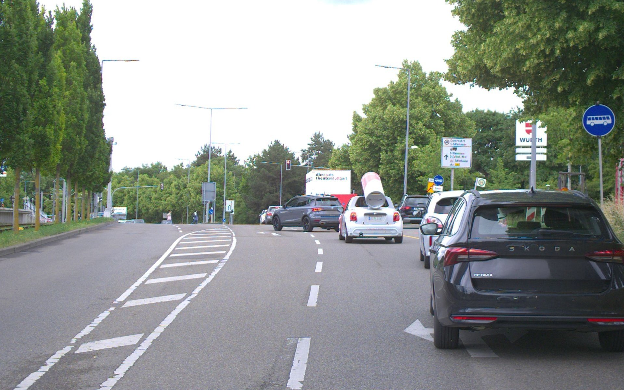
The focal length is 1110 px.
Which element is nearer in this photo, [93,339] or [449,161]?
[93,339]

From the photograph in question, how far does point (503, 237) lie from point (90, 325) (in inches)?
201

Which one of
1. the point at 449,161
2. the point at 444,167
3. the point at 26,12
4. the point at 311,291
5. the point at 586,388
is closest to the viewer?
the point at 586,388

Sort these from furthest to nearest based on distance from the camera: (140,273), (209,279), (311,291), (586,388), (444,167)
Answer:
(444,167) → (140,273) → (209,279) → (311,291) → (586,388)

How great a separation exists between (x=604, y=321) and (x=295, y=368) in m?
2.53

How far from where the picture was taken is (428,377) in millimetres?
8966

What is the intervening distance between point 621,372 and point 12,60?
2382cm

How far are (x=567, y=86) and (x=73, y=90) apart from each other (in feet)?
79.1

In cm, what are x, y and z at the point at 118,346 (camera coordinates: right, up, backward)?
(-180, -145, -1044)

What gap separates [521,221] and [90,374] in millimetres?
3707

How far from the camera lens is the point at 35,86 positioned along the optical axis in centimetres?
3050

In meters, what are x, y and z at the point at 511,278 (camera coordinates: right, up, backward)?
(1.63, -0.70, -9.01)

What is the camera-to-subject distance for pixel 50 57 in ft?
101

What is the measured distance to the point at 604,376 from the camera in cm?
887

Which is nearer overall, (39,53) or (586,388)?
(586,388)

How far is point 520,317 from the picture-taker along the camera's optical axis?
8.90m

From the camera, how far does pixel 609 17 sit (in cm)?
2093

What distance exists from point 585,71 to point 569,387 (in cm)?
1408

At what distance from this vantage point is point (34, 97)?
30.5 m

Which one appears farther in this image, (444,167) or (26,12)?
(444,167)

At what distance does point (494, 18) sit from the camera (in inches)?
950

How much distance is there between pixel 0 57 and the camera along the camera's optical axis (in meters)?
25.1

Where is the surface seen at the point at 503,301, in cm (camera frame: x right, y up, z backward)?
(156, -88, -897)
